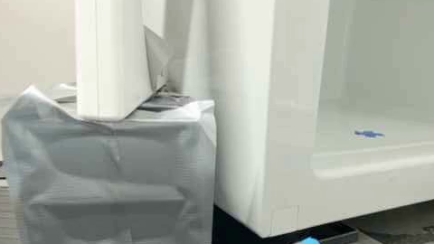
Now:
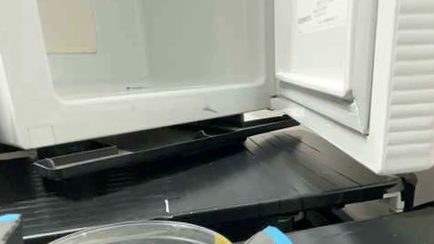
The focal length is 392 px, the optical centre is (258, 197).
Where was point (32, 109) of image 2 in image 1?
[283, 185]
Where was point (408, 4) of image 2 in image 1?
out of view
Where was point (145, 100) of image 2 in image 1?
[407, 170]
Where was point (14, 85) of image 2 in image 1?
[272, 152]
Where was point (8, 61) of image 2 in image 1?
[274, 120]
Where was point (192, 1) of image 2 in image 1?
out of view
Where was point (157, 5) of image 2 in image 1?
[378, 17]
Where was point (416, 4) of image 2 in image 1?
out of view
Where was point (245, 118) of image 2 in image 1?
out of view
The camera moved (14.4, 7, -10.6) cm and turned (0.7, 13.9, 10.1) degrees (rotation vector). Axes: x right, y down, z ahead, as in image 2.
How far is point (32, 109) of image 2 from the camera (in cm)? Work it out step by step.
Match in image 1: (283, 185)
Lens distortion: small
Corrected for the turn = (283, 185) rotated by (-0.7, -13.9, -10.1) degrees = (185, 194)
Parallax in x = 185 - 32 = 153 px
Pixels from centre = 185 - 258 = -73 px
Depth = (focal length * move right - pixels from centre * move ahead) / parallax = (392 * 14.4 - (-73) * (-10.6)) / 153 = (5644.8 - 773.8) / 153 = 4871 / 153 = 31.8 cm
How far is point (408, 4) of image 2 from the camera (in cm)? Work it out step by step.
Match in image 1: out of view, so can't triangulate
Estimated depth ~ 20.2 cm
